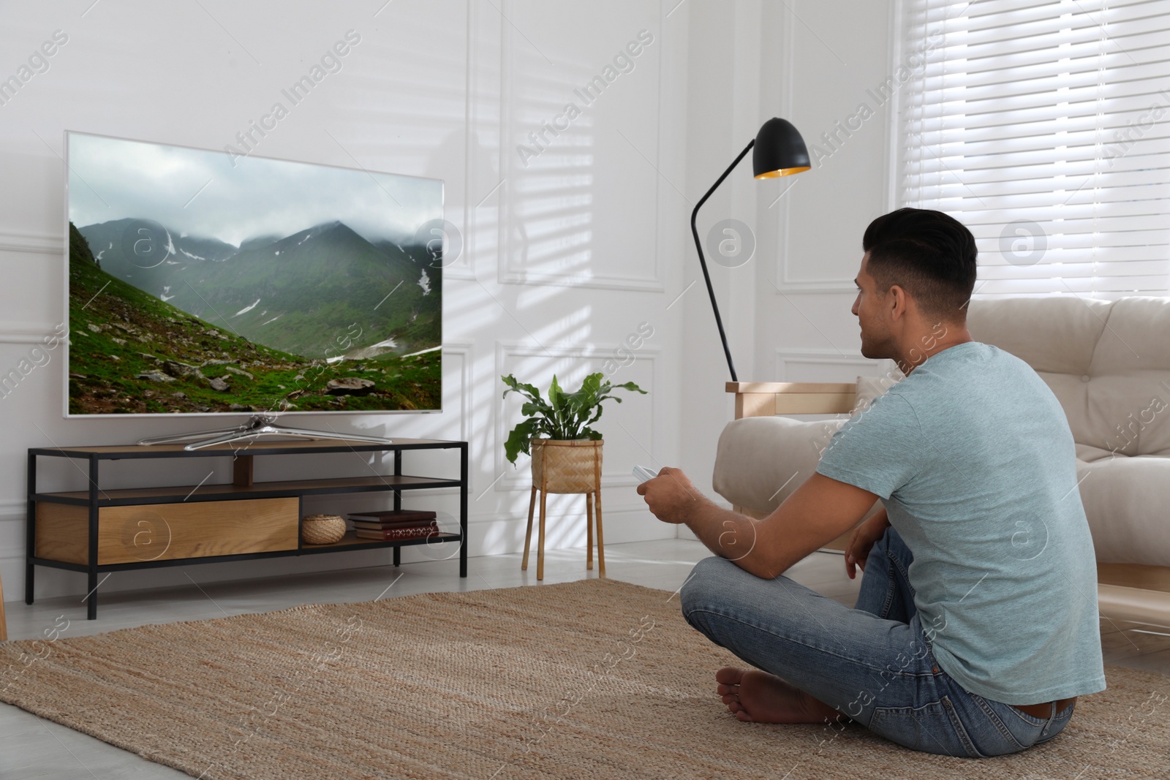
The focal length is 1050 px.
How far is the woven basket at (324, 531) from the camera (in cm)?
317.6
